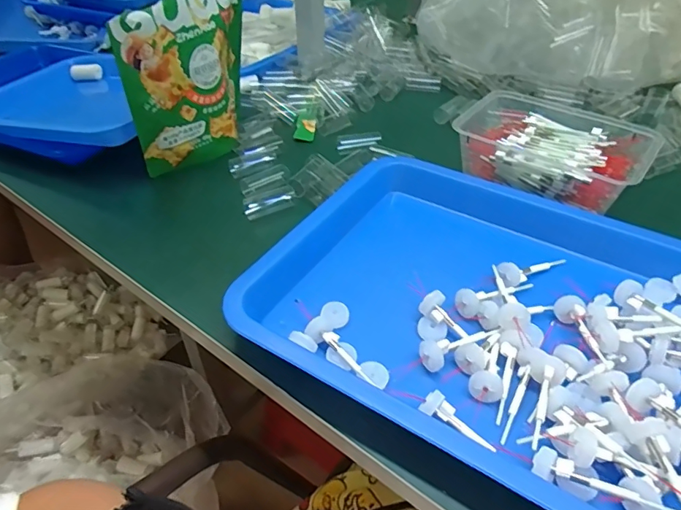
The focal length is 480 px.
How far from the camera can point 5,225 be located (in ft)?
3.420

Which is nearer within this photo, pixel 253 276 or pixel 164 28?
pixel 253 276

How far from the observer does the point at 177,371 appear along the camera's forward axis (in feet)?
2.140

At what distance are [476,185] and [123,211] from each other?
0.349 m

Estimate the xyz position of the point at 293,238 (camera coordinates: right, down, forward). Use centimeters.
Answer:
(-3.9, -1.4, 39.2)

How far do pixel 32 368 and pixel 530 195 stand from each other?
795 millimetres

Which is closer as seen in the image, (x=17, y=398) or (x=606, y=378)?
(x=606, y=378)

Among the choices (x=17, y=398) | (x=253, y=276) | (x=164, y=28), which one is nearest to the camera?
(x=253, y=276)

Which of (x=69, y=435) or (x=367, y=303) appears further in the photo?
(x=69, y=435)

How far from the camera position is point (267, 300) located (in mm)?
366

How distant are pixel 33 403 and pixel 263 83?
63.3 centimetres

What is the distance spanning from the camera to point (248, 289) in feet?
1.148

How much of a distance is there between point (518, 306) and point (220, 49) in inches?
15.14

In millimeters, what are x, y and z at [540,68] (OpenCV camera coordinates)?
(253, -236, 613)

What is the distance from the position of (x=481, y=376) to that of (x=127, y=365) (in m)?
0.695

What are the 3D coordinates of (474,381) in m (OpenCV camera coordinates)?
(0.085, 0.081, 0.310)

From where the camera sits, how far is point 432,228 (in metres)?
0.506

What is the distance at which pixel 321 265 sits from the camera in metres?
0.412

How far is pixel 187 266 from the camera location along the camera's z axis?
0.436 m

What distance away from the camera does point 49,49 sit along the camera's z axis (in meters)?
0.749

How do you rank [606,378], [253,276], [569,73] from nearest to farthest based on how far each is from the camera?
[606,378] < [253,276] < [569,73]

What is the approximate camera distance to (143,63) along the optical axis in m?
0.428

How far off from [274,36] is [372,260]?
51.4 cm
